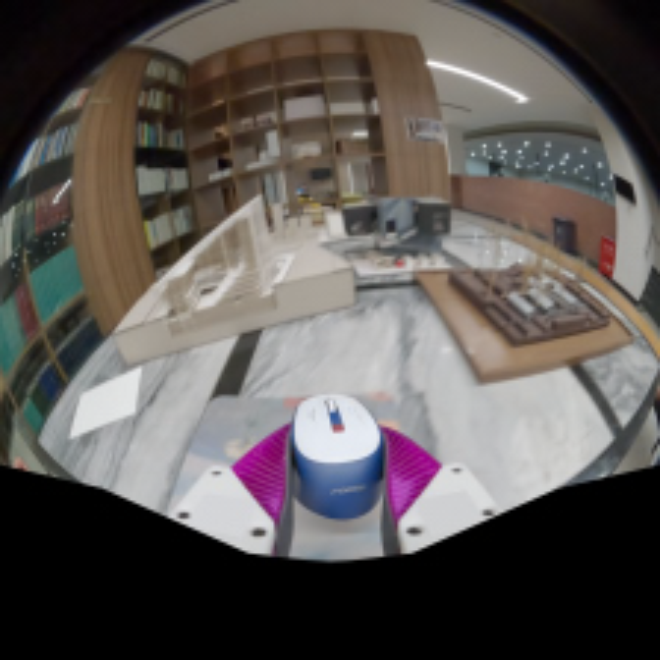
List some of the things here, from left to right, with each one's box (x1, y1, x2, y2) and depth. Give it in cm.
white architectural model: [115, 194, 357, 365], 47.9 cm
black computer monitor: [342, 203, 377, 236], 72.9 cm
wooden board: [415, 274, 633, 383], 34.3 cm
black computer monitor: [415, 197, 451, 236], 60.3 cm
brown architectural model: [448, 265, 610, 345], 38.7 cm

